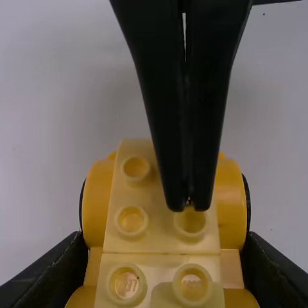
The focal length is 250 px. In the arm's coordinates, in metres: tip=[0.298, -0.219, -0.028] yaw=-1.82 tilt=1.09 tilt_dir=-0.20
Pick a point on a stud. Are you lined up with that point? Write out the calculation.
Stud: pixel (192, 221)
Spot straight below the gripper: (161, 247)
Error right in the image ≈ 0.012 m
Error up in the image ≈ -0.002 m
Image right, in the arm's axes = (cos(yaw), sin(yaw)) = (cos(-1.82), sin(-1.82)) = (-0.247, -0.969)
Image up, in the arm's axes = (-sin(yaw), cos(yaw)) = (0.969, -0.247)
Move = error right · image right + error up · image up = 0.012 · (-0.247, -0.969) + (-0.002) · (0.969, -0.247) = (-0.005, -0.011) m
Goal = tip + move = (0.298, -0.219) + (-0.005, -0.011) = (0.293, -0.230) m
Distance to move = √((-0.005)² + (-0.011)²) = 0.012 m
Lined up (within 0.02 m)? 0.012 < 0.02, so yes
